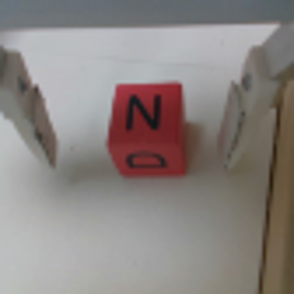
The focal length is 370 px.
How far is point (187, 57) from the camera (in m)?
0.233
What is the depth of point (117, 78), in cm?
23.3
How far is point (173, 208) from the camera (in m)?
0.186
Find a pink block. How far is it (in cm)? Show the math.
Location: (145, 134)
Endpoints: (147, 85), (147, 173)
Apparent size = 173 - 85 = 88 px
True size: about 4.3 cm
Depth = focal length * true size / apparent size = 370 * 4.3 / 88 = 18.1 cm
